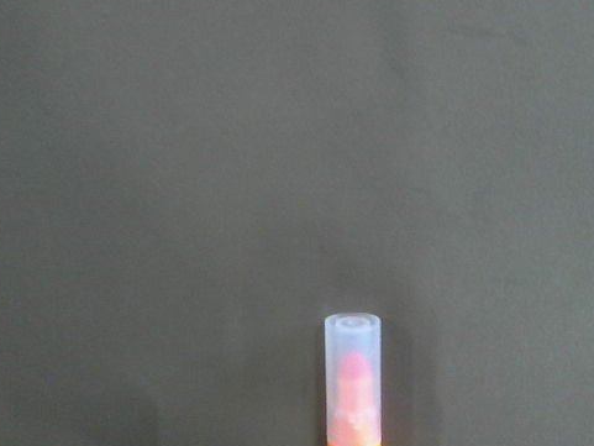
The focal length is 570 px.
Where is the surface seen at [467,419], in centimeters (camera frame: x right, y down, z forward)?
(5.1, 5.9, 17.2)

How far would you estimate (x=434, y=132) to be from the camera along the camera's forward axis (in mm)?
160

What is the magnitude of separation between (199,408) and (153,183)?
6.8 centimetres

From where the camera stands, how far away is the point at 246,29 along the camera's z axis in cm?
15.7

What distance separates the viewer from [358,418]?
16.5 cm

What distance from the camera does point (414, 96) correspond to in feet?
0.520

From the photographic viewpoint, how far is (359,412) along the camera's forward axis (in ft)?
0.540

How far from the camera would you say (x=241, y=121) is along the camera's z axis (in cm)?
16.1

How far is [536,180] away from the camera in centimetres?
16.1

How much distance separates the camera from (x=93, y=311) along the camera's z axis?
0.171 m

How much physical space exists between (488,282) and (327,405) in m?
0.059

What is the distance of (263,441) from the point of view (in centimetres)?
17.5

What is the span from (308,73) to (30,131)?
80 mm

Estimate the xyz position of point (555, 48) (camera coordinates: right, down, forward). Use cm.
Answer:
(7.1, -4.8, 15.5)

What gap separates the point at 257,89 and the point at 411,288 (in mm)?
72

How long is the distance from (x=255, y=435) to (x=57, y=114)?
0.360ft

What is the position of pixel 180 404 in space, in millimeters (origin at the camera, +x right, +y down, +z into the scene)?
(-35, 54, 174)

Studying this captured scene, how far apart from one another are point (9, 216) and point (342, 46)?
0.106m
